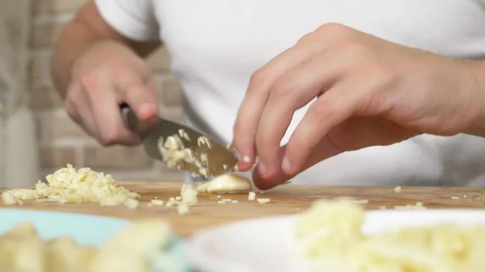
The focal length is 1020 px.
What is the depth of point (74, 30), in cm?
115.7
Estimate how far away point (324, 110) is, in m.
0.741
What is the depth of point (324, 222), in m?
0.501
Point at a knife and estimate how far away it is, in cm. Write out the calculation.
Pixel: (187, 140)
Edge pixels: (121, 114), (234, 166)
Size in the image = sqrt((234 - 121)^2 + (166 - 114)^2) = 124 px
Physical size: about 10.5 cm
Depth = focal length * physical size / size in the image = 1020 * 10.5 / 124 = 86.4 cm
